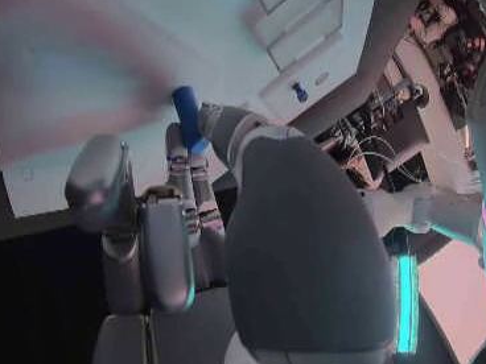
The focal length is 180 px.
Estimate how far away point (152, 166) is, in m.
0.210
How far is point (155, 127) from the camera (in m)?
0.151
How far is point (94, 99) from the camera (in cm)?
8.7
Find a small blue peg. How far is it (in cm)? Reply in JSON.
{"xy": [186, 118], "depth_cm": 11.2}
